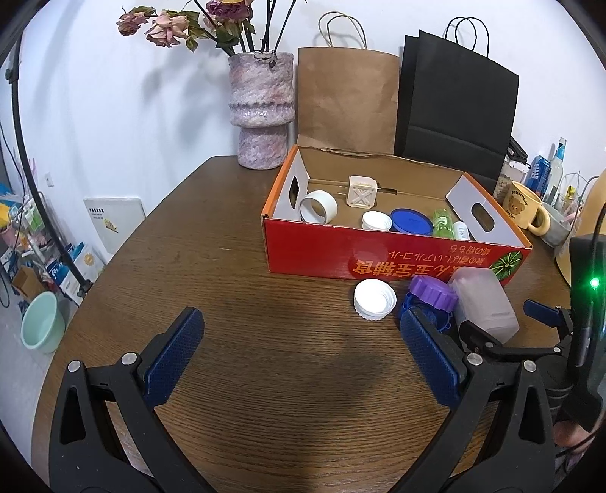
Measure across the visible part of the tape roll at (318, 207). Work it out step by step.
Physical size: about 4.8 cm
Opposite edges: (300, 204), (337, 209)
Size in the image = sqrt((337 - 300)^2 + (209 - 204)^2) = 37 px
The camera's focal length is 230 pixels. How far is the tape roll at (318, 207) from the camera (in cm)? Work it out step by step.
Distance from the camera = focal length * physical size / size in the image = 230 * 4.8 / 37 = 29.8 cm
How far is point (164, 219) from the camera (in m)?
0.317
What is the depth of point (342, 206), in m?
0.349
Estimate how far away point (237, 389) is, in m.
0.147
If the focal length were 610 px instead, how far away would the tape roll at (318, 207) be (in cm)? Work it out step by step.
Distance from the camera = focal length * physical size / size in the image = 610 * 4.8 / 37 = 79.1 cm
